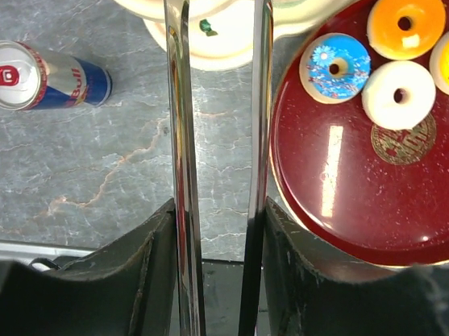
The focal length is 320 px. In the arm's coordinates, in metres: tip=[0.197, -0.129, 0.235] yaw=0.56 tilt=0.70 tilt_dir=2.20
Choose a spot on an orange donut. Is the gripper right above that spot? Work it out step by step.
Orange donut: at (406, 19)
Where the gripper would land: (233, 151)
Gap right in the image ≈ 0.171 m
Gap up in the image ≈ 0.136 m
Image right, in the arm's axes = (cos(yaw), sin(yaw)) = (cos(0.56), sin(0.56)) = (0.847, 0.531)
Image up, in the arm's axes = (-sin(yaw), cos(yaw)) = (-0.531, 0.847)
Move = gap right × image right + gap up × image up = 0.171 × (0.847, 0.531) + 0.136 × (-0.531, 0.847) = (0.073, 0.206) m
Goal = tip + move = (0.197, -0.129) + (0.073, 0.206) = (0.270, 0.077) m
Distance to move = √(0.073² + 0.206²) = 0.219 m
Lined up (within 0.02 m)? 0.219 ≥ 0.02, so no
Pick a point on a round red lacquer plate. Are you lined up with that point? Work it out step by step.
Round red lacquer plate: at (386, 195)
Where the gripper would land: (233, 151)
Gap right in the image ≈ 0.178 m
Gap up in the image ≈ -0.049 m
Image right, in the arm's axes = (cos(yaw), sin(yaw)) = (cos(0.56), sin(0.56)) = (0.847, 0.531)
Image up, in the arm's axes = (-sin(yaw), cos(yaw)) = (-0.531, 0.847)
Move = gap right × image right + gap up × image up = 0.178 × (0.847, 0.531) + (-0.049) × (-0.531, 0.847) = (0.177, 0.053) m
Goal = tip + move = (0.197, -0.129) + (0.177, 0.053) = (0.374, -0.076) m
Distance to move = √(0.177² + 0.053²) = 0.185 m
Lined up (within 0.02 m)? 0.185 ≥ 0.02, so no
